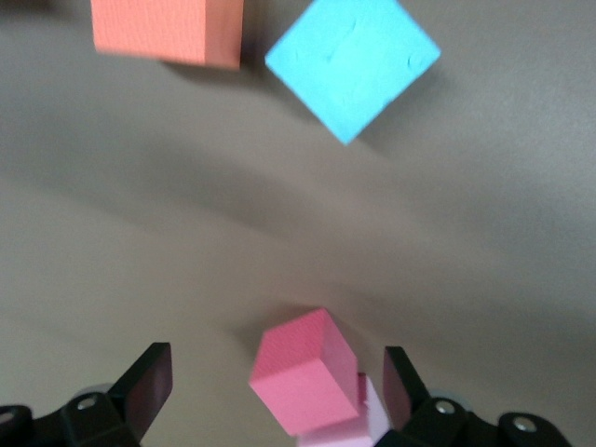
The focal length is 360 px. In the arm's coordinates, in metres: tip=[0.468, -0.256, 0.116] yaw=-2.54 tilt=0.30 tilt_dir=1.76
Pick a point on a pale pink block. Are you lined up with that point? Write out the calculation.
Pale pink block: at (360, 432)
Spot straight below the gripper: (306, 250)
Error right in the image ≈ 0.045 m
Error up in the image ≈ -0.123 m
Image right, in the arm's axes = (cos(yaw), sin(yaw)) = (cos(-2.54), sin(-2.54)) = (-0.824, -0.566)
Image up, in the arm's axes = (-sin(yaw), cos(yaw)) = (0.566, -0.824)
Move = error right · image right + error up · image up = 0.045 · (-0.824, -0.566) + (-0.123) · (0.566, -0.824) = (-0.107, 0.076) m
Goal = tip + move = (0.468, -0.256) + (-0.107, 0.076) = (0.361, -0.180) m
Length of the move = √((-0.107)² + 0.076²) = 0.131 m
Lined up (within 0.02 m)? 0.131 ≥ 0.02, so no
